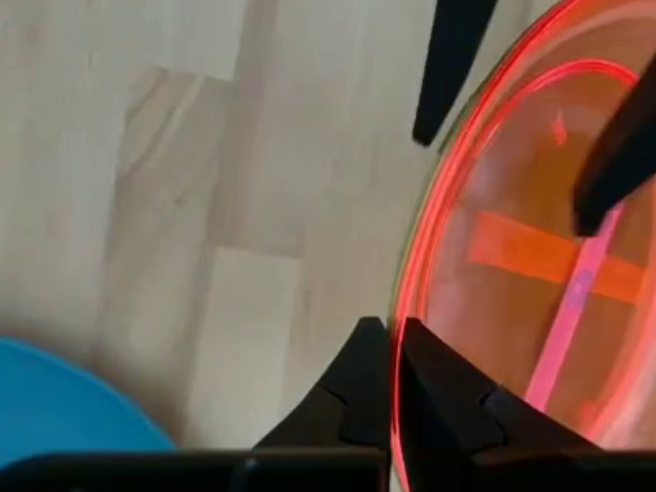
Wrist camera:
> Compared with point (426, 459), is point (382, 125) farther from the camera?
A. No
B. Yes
B
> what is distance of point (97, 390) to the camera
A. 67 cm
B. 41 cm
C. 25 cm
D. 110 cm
C
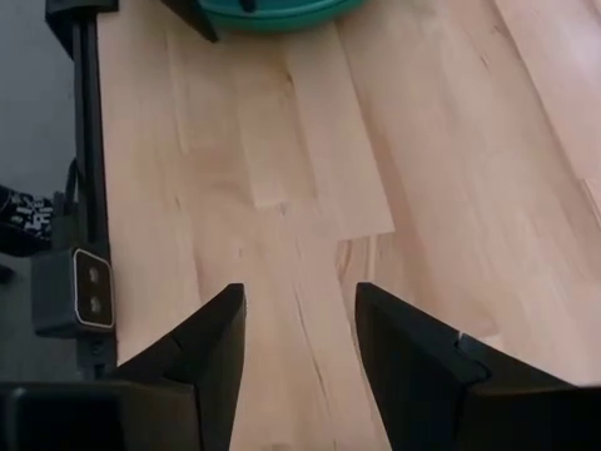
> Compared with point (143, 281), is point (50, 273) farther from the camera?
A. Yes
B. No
B
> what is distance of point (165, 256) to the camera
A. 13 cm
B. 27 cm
B
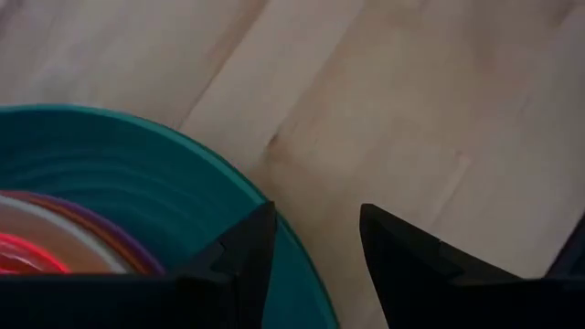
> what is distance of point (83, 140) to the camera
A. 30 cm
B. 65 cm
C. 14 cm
C
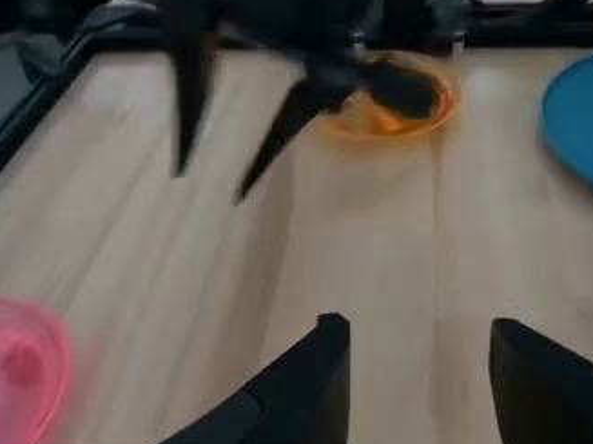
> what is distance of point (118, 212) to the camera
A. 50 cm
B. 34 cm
A
